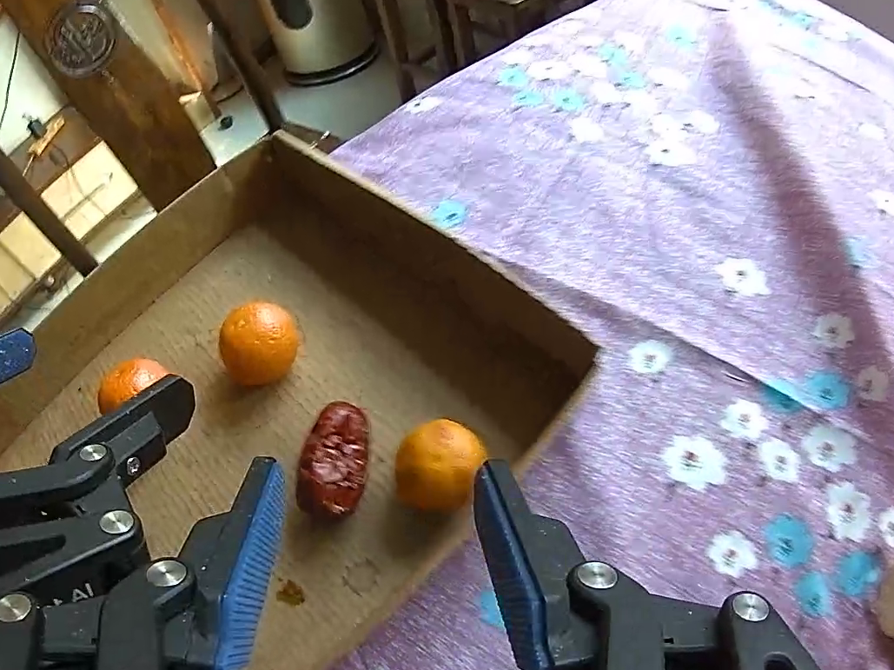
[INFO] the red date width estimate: 1 inch
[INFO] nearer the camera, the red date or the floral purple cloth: The red date
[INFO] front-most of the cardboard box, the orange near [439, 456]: The orange
